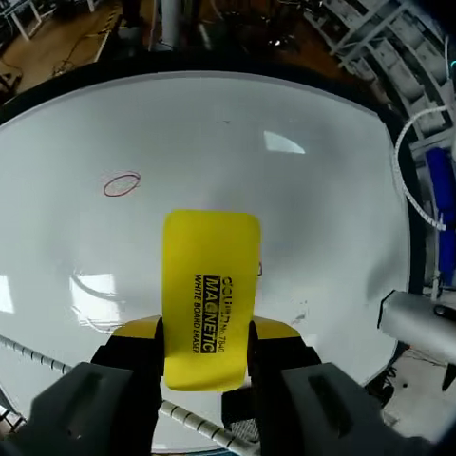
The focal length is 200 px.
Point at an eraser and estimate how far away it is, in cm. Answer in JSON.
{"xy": [211, 275], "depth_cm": 8.9}
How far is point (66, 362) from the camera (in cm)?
16.8
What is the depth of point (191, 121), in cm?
20.0
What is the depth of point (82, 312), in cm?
17.7
